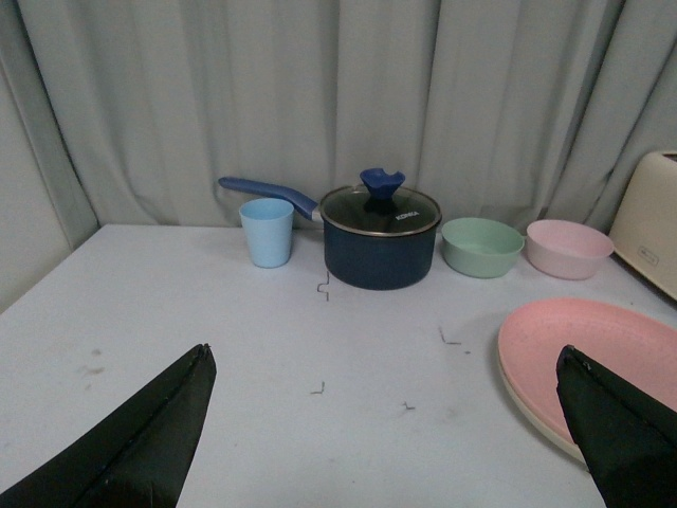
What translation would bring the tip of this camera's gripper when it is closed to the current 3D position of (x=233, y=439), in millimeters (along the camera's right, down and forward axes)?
(-104, 140, 277)

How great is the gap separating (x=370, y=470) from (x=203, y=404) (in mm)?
303

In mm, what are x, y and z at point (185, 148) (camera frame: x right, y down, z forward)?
(-228, -166, 626)

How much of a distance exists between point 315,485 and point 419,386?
146 millimetres

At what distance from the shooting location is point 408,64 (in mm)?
553

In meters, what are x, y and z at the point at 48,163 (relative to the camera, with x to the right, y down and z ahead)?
(-0.414, -0.138, 0.596)

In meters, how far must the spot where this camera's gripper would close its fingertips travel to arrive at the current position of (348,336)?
0.403

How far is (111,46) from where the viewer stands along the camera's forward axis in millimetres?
555

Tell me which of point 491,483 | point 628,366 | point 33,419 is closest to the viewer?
point 491,483

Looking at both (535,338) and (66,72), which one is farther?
(66,72)

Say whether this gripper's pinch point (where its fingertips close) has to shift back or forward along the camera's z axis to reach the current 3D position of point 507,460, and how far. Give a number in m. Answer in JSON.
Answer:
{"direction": "forward", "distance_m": 0.261}

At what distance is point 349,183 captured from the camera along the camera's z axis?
655mm

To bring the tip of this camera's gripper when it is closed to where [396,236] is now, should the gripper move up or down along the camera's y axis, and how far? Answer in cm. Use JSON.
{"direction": "up", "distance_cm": 5.1}

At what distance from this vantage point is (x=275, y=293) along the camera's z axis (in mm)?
571

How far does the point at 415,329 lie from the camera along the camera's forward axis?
512 mm

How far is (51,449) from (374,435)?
0.944 ft

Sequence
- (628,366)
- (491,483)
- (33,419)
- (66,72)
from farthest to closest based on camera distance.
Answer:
(66,72), (628,366), (33,419), (491,483)

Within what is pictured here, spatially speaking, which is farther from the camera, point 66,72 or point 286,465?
point 66,72

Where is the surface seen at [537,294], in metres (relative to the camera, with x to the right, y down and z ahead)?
(0.273, 0.048, 0.577)

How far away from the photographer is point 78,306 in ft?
1.781

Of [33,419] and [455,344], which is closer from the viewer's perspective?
[33,419]

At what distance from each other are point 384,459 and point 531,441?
135 mm

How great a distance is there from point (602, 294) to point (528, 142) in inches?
9.45

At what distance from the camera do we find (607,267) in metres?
0.641

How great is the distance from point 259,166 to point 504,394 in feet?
1.493

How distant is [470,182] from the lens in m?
0.643

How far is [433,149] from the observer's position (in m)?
0.614
